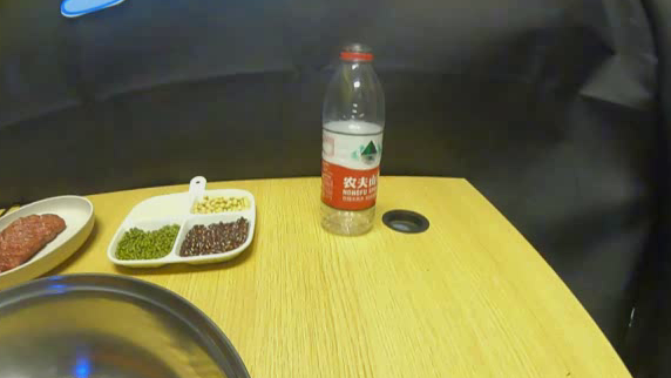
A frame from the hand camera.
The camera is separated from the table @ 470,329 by 26 cm.
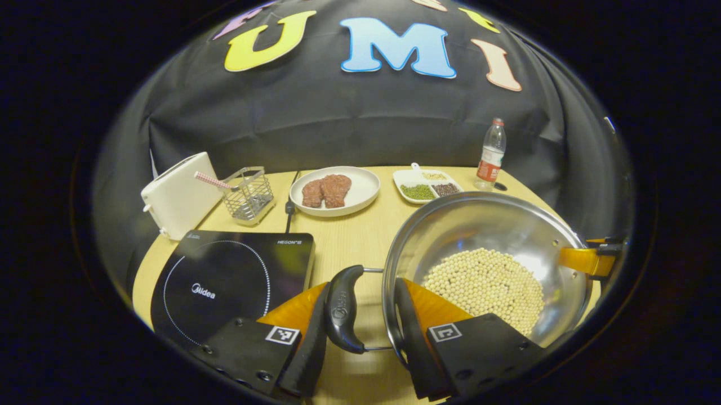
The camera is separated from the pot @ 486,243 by 21 cm.
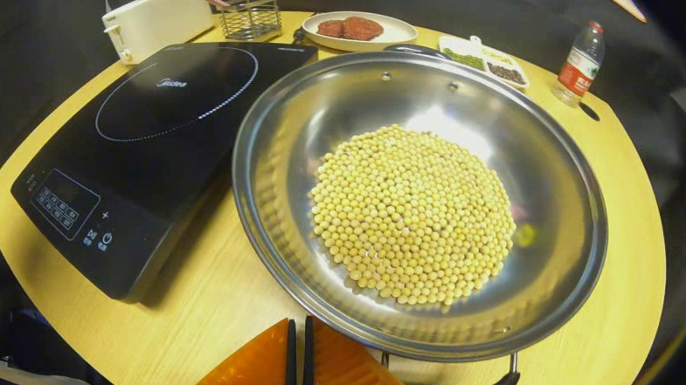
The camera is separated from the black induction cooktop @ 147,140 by 19 cm.
